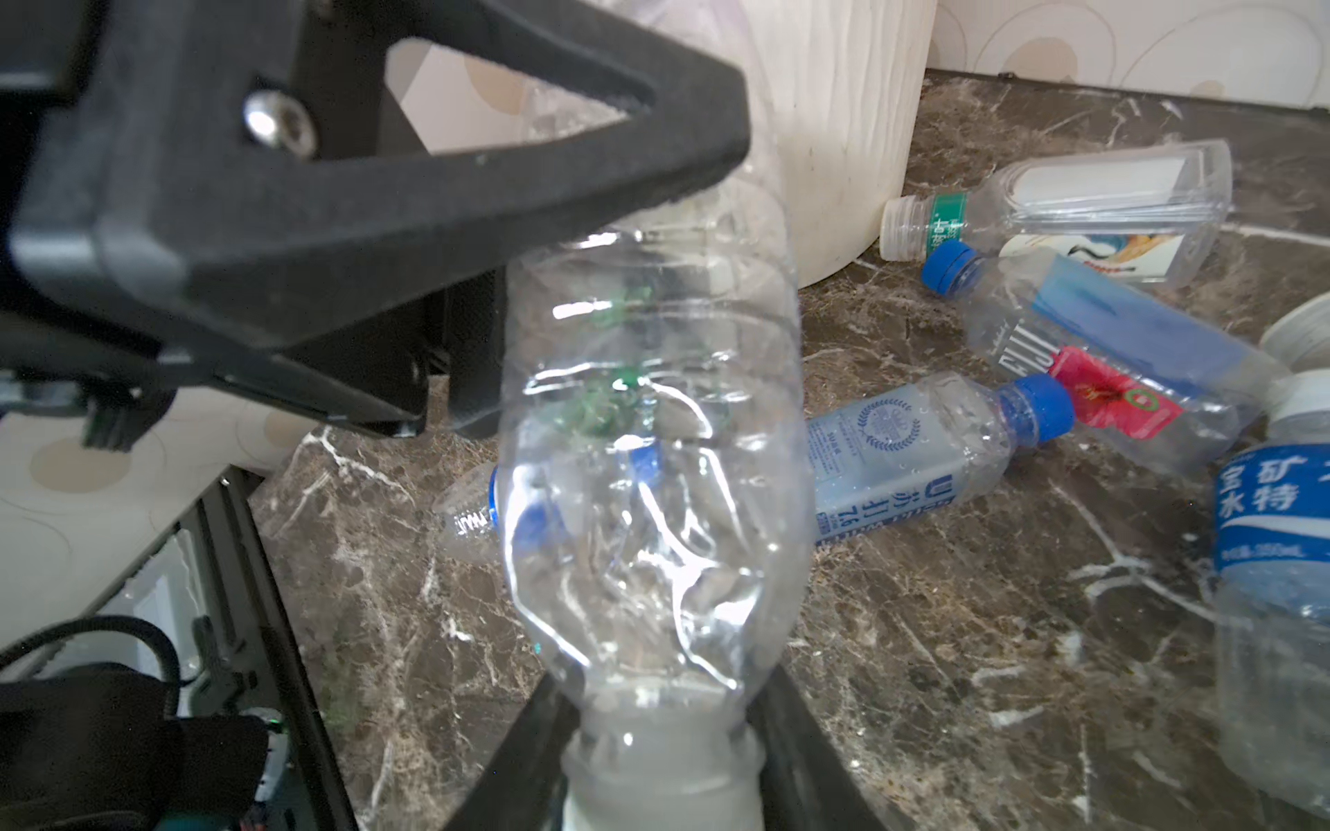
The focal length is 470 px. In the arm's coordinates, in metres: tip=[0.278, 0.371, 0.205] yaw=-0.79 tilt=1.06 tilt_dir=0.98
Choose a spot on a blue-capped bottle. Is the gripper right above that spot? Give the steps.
Blue-capped bottle: pixel (911, 451)
Going straight down, the gripper lands at: (658, 675)
Error right in the image ≈ 0.084 m
Error up in the image ≈ 0.095 m
Image right, in the arm's axes = (cos(yaw), sin(yaw)) = (cos(-0.79), sin(-0.79)) = (0.704, -0.710)
Image up, in the arm's axes = (-sin(yaw), cos(yaw)) = (0.710, 0.704)
Move = error right × image right + error up × image up = 0.084 × (0.704, -0.710) + 0.095 × (0.710, 0.704) = (0.127, 0.007) m
New position = tip + move = (0.278, 0.371) + (0.127, 0.007) = (0.405, 0.378) m
Length of the move = √(0.127² + 0.007²) = 0.127 m
Lined up (within 0.02 m)? 0.127 ≥ 0.02, so no
